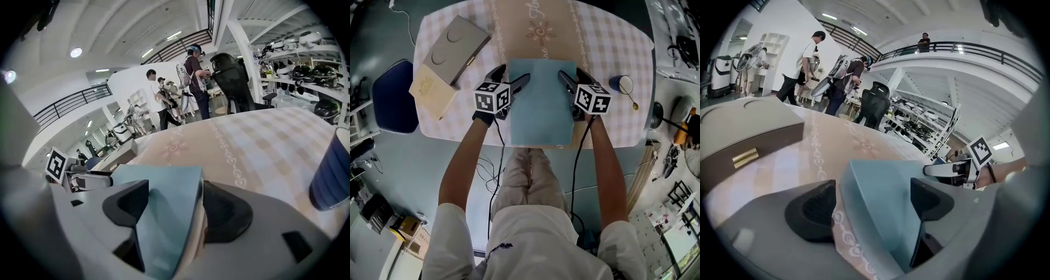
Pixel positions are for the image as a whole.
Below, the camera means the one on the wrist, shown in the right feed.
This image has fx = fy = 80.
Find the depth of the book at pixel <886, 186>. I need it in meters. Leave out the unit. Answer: 0.105
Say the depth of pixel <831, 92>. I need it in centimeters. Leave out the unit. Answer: 120.8
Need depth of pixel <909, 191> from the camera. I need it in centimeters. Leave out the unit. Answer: 11.3
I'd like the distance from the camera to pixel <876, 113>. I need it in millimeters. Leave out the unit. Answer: 1061
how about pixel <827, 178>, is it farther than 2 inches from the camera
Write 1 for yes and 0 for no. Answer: 1
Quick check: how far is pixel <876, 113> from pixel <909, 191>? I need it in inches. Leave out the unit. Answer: 41.1
